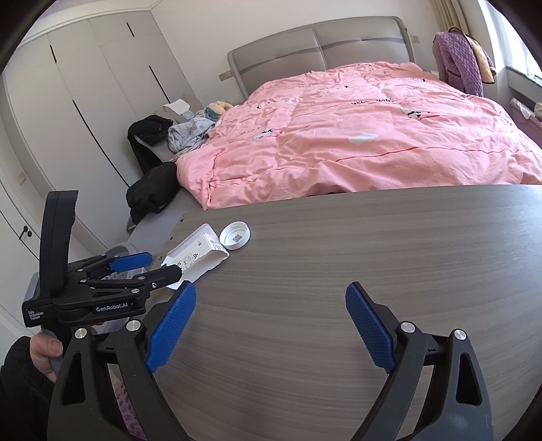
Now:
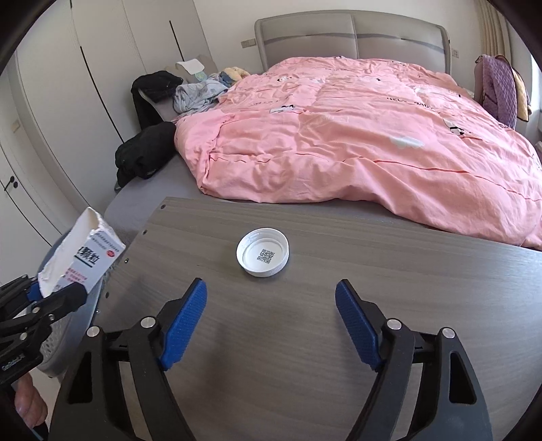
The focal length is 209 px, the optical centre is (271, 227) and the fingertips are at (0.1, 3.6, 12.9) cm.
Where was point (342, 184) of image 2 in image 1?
[311, 183]
